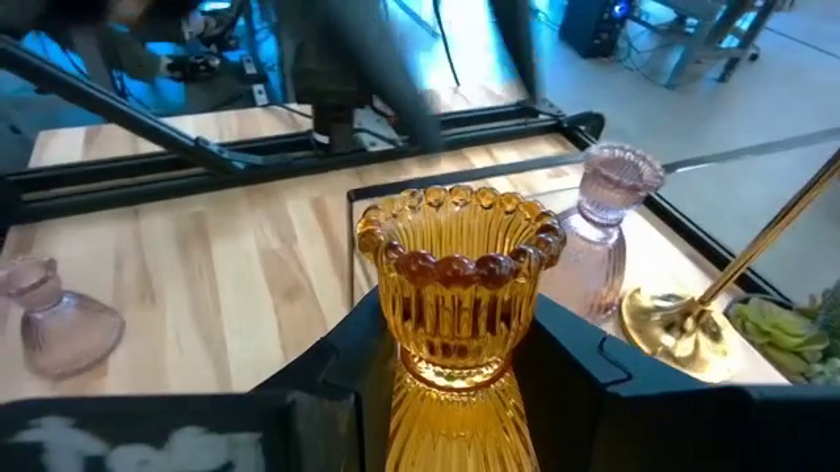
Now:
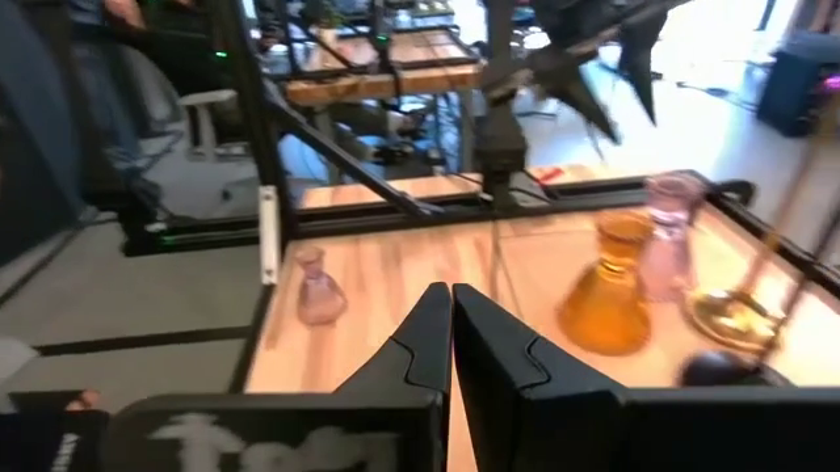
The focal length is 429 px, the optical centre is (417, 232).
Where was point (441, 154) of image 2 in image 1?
[260, 69]
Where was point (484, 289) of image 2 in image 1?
[334, 275]
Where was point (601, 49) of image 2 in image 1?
out of view
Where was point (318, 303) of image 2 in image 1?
[65, 339]
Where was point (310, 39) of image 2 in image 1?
out of view
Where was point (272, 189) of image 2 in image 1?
out of view
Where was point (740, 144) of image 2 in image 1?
[547, 63]
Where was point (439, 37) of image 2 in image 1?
out of view
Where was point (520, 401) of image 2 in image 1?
on the gripper
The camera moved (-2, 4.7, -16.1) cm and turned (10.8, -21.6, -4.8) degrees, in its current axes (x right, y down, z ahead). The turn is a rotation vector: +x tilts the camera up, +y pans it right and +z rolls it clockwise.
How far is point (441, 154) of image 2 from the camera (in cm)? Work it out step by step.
Match in image 1: (260, 69)
Lens distortion: small
Corrected for the turn = (260, 69) rotated by (-10.8, 21.6, 4.8) degrees = (441, 159)
Disparity in y = 159 − 154 = 5 px, too small to triangulate
Estimated depth ≈ 241.5 cm
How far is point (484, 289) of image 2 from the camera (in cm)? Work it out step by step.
Match in image 1: (334, 275)
Lens distortion: small
Corrected for the turn = (334, 275) rotated by (-10.8, 21.6, 4.8) degrees = (491, 359)
Disparity in y = 359 − 289 = 70 px
Pixels from centre = 359 − 232 = 127 px
Depth = (focal length × move down − pixels from centre × move ahead) / disparity = (429 × 4.7 − 127 × (-16.1)) / 70 = (2016.3 − (-2044.7)) / 70 = 4061 / 70 = 58.0 cm
